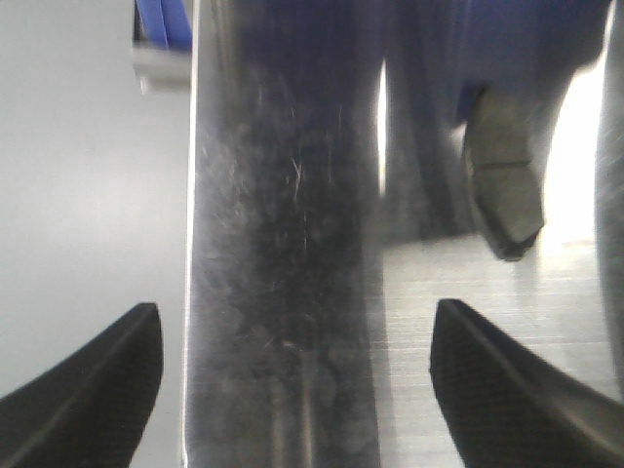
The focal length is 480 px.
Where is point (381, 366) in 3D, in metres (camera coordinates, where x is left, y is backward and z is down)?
(-0.045, -0.266, 0.085)

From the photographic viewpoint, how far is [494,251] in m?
0.289

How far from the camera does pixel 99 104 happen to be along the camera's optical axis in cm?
110.7

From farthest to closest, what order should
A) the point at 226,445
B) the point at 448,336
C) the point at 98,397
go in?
the point at 226,445
the point at 448,336
the point at 98,397

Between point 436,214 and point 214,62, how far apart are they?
178mm

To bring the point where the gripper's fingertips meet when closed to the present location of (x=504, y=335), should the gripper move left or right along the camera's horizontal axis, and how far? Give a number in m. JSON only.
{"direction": "right", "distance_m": 0.041}

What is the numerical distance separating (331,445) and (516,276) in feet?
0.466

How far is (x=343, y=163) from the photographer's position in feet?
1.001

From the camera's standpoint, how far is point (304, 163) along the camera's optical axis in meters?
0.305

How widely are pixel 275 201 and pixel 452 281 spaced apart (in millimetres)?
116

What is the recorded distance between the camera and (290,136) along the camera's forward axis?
0.310 meters

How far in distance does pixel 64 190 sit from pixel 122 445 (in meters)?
1.097

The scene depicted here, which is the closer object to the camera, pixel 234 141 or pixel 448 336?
pixel 448 336

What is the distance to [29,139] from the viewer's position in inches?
43.82

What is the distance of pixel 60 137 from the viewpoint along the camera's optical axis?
111.2 cm

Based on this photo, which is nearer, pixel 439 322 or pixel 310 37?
pixel 439 322

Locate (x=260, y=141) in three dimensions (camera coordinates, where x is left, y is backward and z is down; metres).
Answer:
(0.025, -0.309, -0.045)

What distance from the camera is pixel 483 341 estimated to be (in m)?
0.096

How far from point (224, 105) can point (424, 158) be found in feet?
0.440

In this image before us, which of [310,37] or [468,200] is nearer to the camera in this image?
[468,200]

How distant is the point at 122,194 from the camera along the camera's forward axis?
1070 mm

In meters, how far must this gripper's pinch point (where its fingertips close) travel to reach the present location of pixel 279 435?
0.160

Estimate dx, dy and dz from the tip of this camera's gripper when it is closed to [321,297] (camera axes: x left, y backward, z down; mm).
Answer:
(-12, -157, 19)

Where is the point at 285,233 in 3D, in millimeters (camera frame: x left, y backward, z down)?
(9, -290, 13)

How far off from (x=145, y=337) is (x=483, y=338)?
7.1cm

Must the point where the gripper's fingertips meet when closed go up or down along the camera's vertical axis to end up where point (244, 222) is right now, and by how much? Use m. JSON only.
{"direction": "up", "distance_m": 0.024}

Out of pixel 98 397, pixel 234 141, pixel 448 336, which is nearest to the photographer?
pixel 98 397
